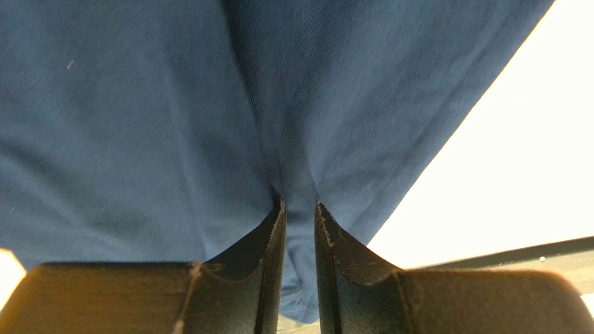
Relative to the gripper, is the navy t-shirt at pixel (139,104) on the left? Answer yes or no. Yes.
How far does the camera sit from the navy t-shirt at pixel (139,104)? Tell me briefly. 103 mm, roughly.
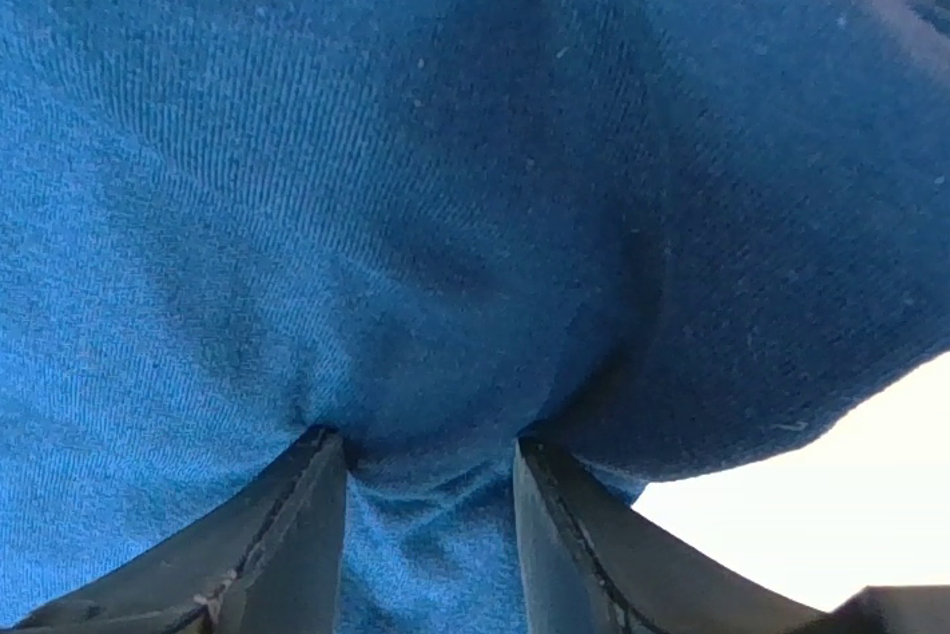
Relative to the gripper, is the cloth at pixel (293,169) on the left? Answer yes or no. Yes.
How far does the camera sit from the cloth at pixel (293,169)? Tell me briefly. 118 mm, roughly.
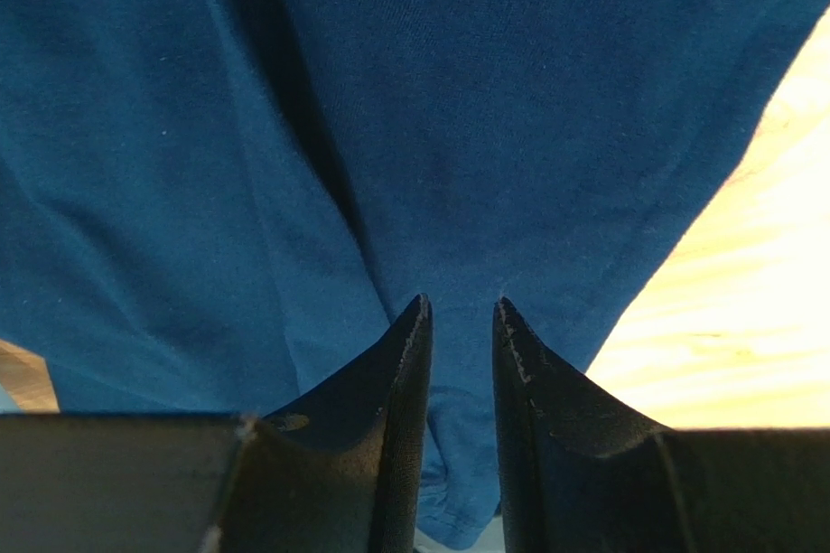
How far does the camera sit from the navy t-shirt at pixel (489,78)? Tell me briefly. 128 mm, roughly.
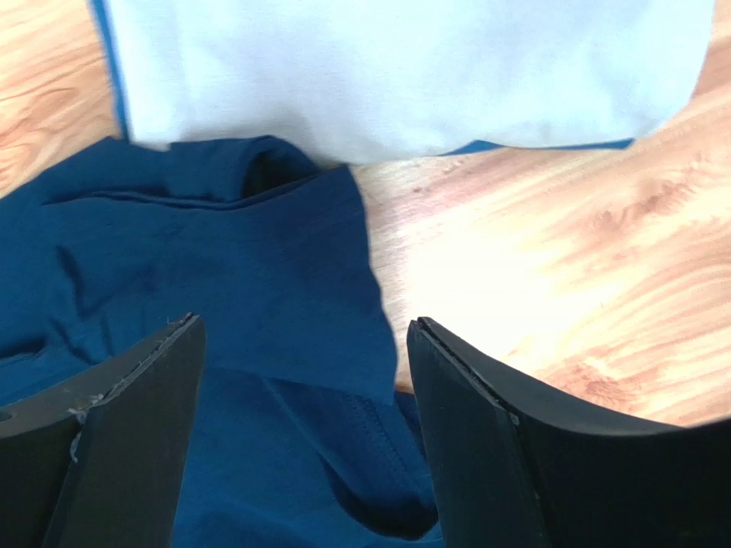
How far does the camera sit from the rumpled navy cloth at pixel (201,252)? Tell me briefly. 248 mm, roughly.
